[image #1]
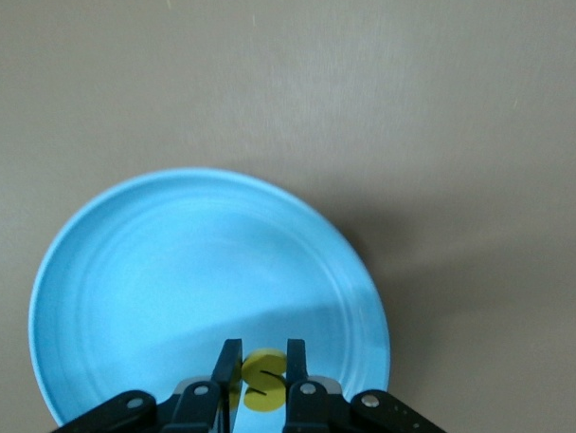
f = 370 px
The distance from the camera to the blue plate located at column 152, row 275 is 8 inches.
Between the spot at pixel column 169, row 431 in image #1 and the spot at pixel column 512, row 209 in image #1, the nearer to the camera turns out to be the spot at pixel column 169, row 431 in image #1.
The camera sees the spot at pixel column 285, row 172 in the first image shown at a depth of 8 inches.
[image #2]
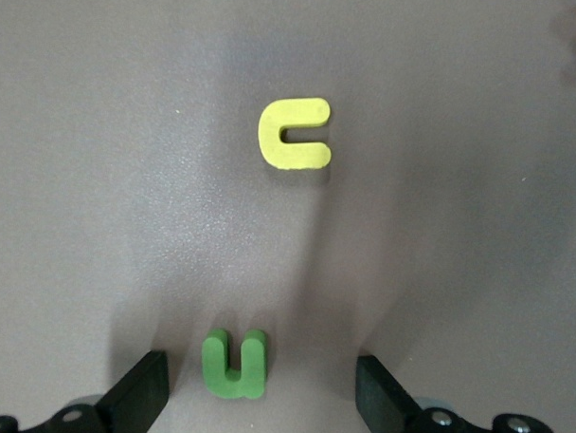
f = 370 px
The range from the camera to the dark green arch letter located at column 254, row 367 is 5 inches.
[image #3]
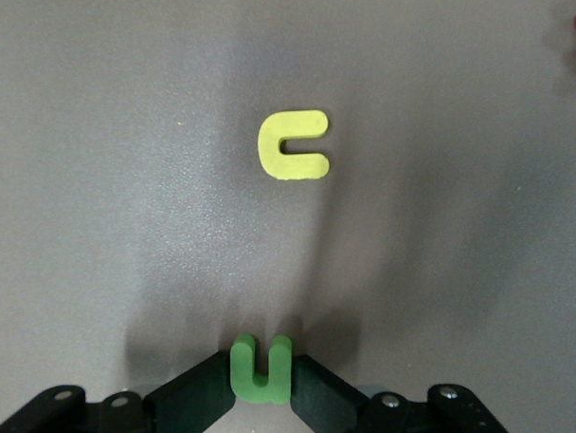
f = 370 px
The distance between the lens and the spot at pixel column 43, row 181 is 5 inches.
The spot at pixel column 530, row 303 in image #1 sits 8 inches from the camera.
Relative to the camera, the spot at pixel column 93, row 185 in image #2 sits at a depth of 5 inches.
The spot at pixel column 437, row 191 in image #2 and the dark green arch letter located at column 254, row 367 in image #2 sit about 4 inches from each other.
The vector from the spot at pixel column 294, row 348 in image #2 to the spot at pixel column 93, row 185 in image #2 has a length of 4 inches.
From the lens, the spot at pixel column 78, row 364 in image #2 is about 6 inches away.
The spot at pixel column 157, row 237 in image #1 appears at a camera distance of 8 inches.
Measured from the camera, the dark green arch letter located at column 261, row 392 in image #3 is 5 inches away.
